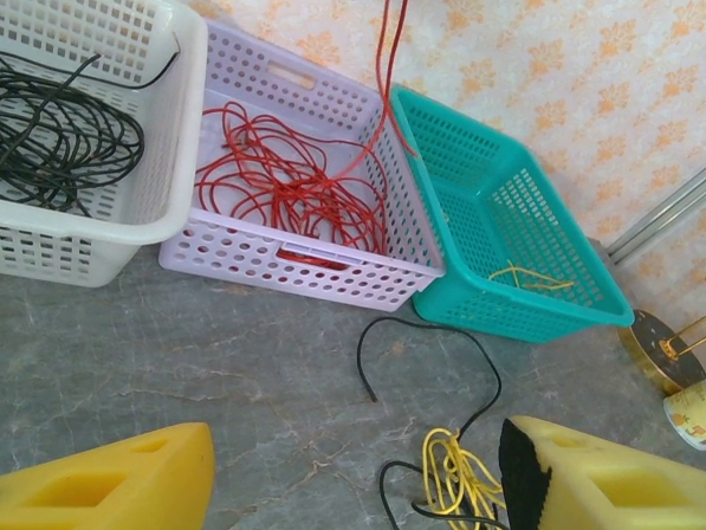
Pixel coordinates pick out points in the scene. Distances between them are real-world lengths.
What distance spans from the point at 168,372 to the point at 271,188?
0.243 meters

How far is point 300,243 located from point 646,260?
0.806 m

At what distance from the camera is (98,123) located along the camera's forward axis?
0.437 meters

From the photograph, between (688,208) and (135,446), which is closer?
(135,446)

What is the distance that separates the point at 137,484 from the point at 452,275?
0.382 m

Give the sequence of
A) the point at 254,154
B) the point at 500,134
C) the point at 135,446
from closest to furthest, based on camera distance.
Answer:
the point at 135,446, the point at 254,154, the point at 500,134

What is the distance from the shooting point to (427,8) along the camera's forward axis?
576 mm

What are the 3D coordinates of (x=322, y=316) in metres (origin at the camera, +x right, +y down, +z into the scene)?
(-0.029, 0.049, 0.439)

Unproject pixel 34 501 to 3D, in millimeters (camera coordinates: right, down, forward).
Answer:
(-44, 33, 64)

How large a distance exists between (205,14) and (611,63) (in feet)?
1.807

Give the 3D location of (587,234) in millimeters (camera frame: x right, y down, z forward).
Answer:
(460, -59, 912)

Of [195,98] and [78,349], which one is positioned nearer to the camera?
[78,349]

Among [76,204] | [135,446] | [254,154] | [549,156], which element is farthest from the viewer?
[549,156]

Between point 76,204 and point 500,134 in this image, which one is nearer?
point 76,204

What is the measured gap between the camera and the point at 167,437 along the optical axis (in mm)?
83

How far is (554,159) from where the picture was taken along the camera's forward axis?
0.768 meters

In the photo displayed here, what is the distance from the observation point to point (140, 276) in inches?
14.66

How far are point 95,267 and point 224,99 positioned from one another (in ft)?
1.137

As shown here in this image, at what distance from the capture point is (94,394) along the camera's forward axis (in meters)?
0.299

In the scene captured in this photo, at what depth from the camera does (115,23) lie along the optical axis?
0.472m

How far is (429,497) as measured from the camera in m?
0.360

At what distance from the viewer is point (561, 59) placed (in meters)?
0.644

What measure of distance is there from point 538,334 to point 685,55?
0.469m
